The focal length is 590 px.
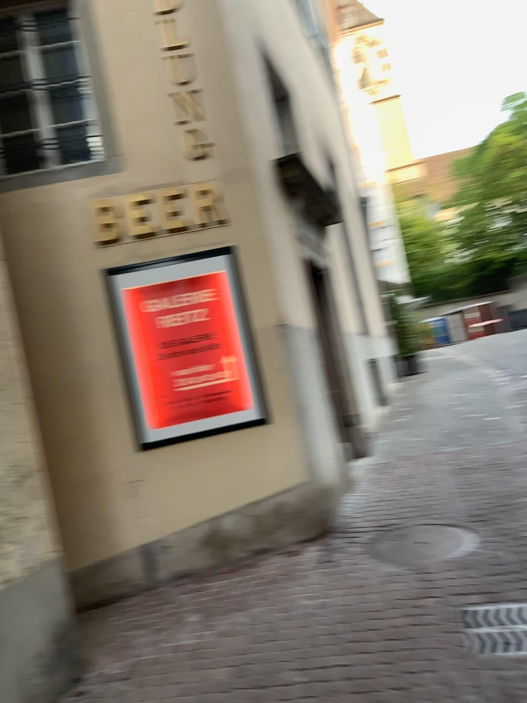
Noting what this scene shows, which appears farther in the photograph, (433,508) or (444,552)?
(433,508)

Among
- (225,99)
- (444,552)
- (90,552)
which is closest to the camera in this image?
(444,552)

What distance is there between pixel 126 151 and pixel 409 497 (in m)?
3.67

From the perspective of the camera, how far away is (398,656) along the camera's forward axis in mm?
2760

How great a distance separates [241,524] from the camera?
15.0ft

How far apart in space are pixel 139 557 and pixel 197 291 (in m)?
2.11

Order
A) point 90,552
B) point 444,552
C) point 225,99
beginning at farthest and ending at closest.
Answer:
point 225,99 → point 90,552 → point 444,552

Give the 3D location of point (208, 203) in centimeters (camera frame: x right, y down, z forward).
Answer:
(-45, -117, 472)

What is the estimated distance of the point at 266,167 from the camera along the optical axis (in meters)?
4.85

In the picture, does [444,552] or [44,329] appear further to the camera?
[44,329]

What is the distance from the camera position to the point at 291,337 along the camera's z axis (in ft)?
15.4

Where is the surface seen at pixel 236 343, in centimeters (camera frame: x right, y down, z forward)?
(-23, -5, 469)

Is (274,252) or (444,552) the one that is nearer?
(444,552)

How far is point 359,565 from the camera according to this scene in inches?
153

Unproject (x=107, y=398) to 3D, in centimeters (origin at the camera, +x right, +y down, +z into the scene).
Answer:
(-122, 38, 457)

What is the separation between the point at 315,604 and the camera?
346 cm

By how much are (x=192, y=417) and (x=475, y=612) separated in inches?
98.0

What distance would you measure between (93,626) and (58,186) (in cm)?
325

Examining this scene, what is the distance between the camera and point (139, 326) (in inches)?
186

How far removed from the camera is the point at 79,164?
4.68 meters

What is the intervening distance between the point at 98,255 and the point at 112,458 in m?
1.59

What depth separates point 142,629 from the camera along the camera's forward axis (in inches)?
145

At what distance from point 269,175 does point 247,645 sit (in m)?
3.46
